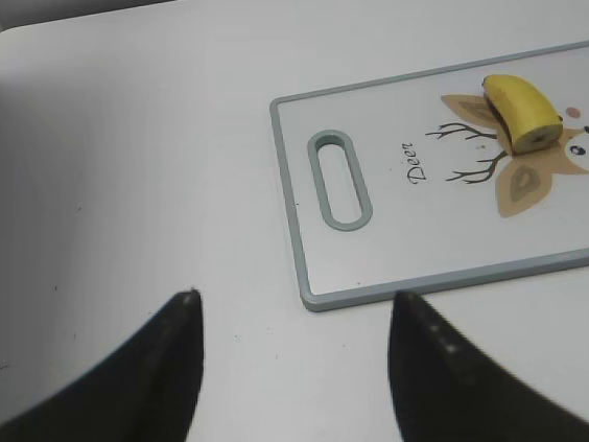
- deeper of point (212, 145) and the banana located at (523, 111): point (212, 145)
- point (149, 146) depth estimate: 46.9 cm
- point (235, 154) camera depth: 45.3 cm
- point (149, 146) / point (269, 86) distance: 13.1 cm
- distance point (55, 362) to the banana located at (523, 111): 38.8 cm
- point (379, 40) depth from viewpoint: 52.6 cm
